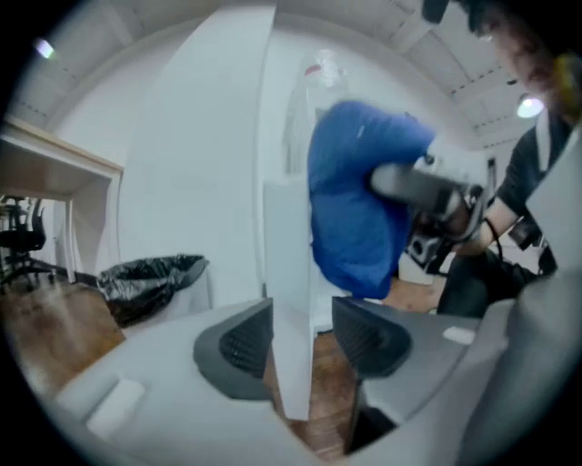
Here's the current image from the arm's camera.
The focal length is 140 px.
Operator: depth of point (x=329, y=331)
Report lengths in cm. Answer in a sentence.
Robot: It's about 39.3 cm away.
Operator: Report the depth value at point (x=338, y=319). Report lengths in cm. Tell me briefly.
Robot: Somewhere near 8.3 cm.
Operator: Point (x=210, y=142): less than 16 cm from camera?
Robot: no
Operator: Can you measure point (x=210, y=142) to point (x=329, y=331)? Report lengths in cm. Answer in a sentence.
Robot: It's about 73.1 cm.
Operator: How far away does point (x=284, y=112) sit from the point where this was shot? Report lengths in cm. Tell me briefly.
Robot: Depth: 62.5 cm.
